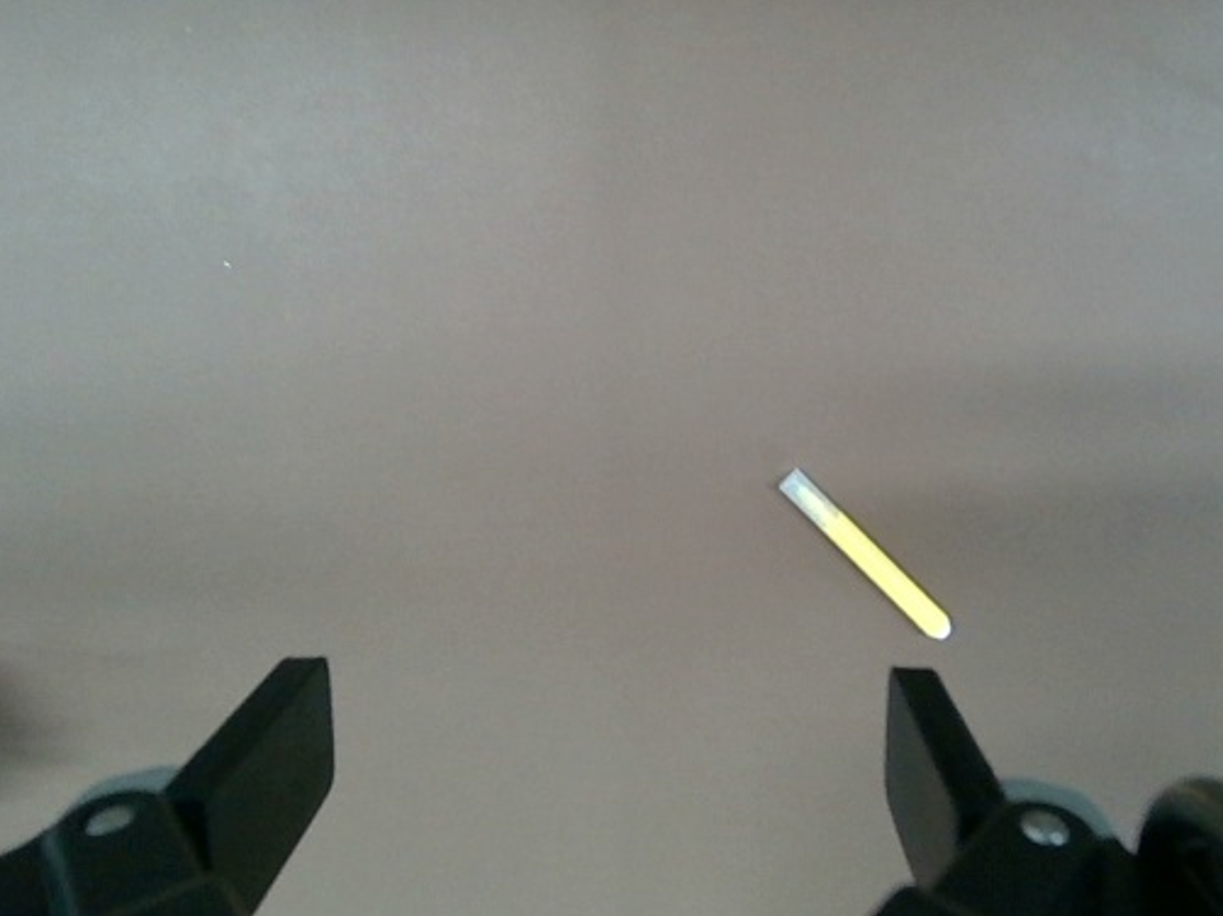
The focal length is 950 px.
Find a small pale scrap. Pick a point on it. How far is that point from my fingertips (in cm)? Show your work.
Where the fingertips would meet: pixel (616, 683), depth: about 16.4 cm
Small pale scrap: pixel (800, 488), depth: about 54.1 cm
Forward = object depth - fingertip depth = 54.1 - 16.4 = 37.7 cm
Right of the fingertips: about 8.1 cm
Down from the fingertips: about 2.5 cm
Straight-line distance = sqrt(forward^2 + right^2 + down^2) = sqrt(37.7^2 + 8.1^2 + 2.5^2) = 38.6 cm
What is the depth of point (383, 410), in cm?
54.5
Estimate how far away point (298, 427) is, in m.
0.547
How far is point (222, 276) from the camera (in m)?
0.537
